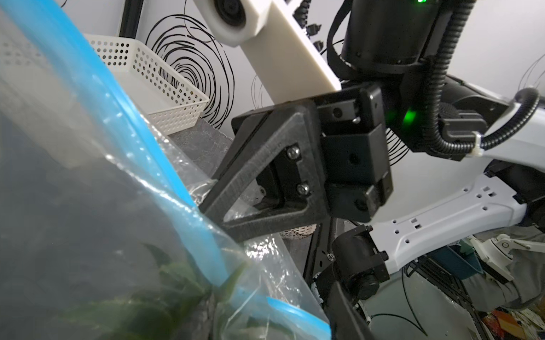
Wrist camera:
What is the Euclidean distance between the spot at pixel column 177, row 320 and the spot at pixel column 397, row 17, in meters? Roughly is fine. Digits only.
0.19

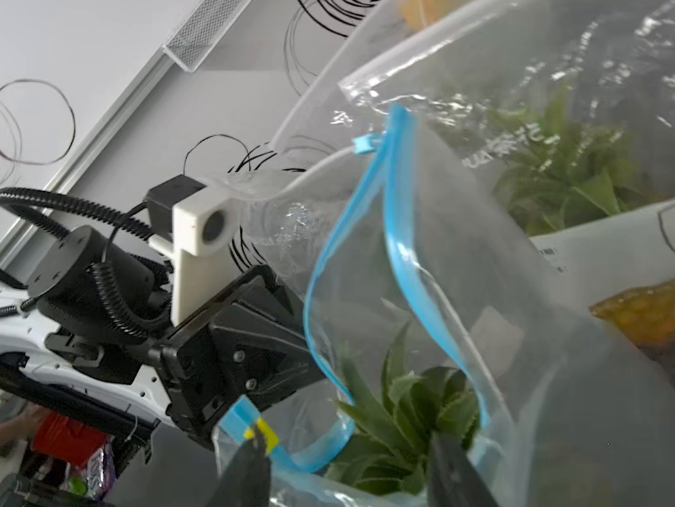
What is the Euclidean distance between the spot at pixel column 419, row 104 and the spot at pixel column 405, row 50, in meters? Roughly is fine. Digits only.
0.03

